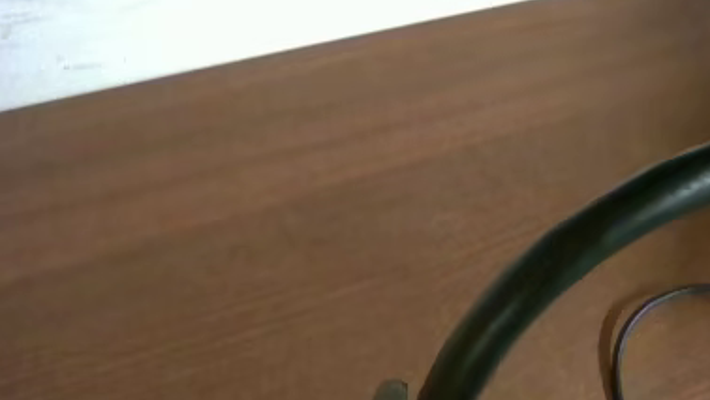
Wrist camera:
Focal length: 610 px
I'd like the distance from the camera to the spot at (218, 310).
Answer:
Roughly 40.5 centimeters
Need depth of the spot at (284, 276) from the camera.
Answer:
Roughly 41.9 centimeters
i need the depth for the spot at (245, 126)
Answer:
Roughly 49.3 centimeters
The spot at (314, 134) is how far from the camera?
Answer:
Roughly 49.0 centimeters
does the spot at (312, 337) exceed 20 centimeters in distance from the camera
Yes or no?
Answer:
Yes
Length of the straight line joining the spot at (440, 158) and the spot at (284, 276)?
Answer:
Roughly 15.4 centimeters
